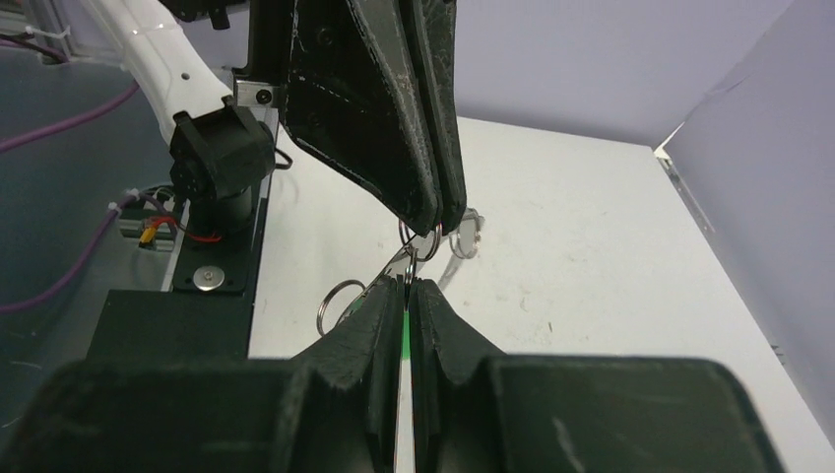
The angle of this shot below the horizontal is 50°.
